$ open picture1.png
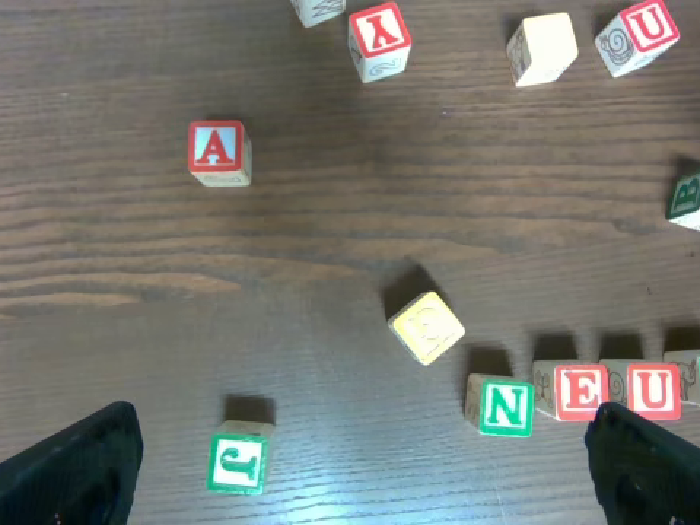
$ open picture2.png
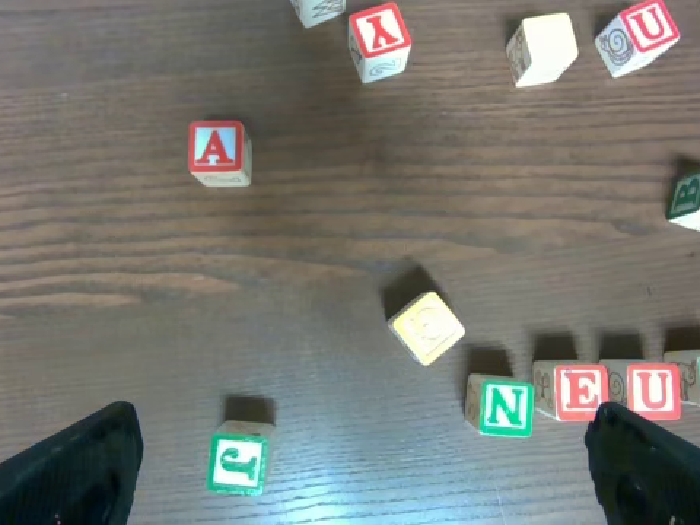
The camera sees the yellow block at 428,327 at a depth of 0.26 meters.
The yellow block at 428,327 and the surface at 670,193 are 0.19 meters apart.
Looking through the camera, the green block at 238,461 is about 0.25 meters away.
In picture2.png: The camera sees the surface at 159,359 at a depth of 0.28 meters.
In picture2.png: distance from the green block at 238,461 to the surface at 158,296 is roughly 0.11 meters
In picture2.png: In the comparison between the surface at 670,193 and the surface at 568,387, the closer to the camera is the surface at 568,387.
